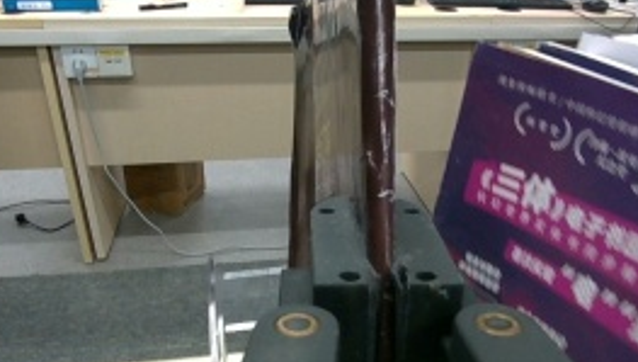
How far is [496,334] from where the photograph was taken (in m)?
0.07

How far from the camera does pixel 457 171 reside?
289 mm

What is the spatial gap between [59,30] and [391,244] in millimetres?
1492

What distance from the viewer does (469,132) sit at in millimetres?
278

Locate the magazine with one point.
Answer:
(360, 57)

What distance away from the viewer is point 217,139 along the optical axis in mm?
1569

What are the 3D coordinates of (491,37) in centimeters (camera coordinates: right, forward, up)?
(49.3, 151.7, 40.9)

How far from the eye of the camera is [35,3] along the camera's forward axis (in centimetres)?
143.2

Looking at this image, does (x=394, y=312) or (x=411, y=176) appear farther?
(x=411, y=176)

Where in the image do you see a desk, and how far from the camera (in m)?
[173,93], 1.486 m

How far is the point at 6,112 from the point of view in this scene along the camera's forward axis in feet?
4.75

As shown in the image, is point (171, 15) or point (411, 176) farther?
point (411, 176)

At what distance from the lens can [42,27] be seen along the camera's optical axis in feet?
4.46

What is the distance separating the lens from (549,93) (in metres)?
0.24

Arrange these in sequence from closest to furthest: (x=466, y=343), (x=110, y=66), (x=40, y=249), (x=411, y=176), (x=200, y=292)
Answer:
(x=466, y=343) → (x=110, y=66) → (x=200, y=292) → (x=40, y=249) → (x=411, y=176)

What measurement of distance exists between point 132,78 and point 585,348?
142.9 cm

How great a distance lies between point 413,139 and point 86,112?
974 mm

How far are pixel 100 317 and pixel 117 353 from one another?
0.547ft

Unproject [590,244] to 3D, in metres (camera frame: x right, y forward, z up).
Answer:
(0.114, 0.218, -0.026)
